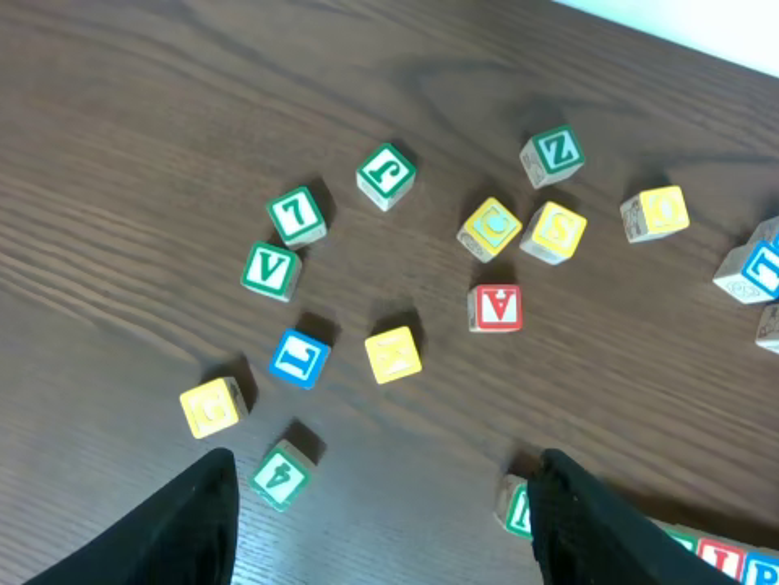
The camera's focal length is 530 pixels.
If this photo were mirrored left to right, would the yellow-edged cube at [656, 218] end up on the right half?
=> no
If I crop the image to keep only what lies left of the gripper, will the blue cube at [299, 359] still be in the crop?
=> yes
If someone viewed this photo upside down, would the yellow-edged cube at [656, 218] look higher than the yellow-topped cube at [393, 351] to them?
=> no
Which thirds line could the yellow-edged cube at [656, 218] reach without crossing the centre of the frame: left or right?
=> right
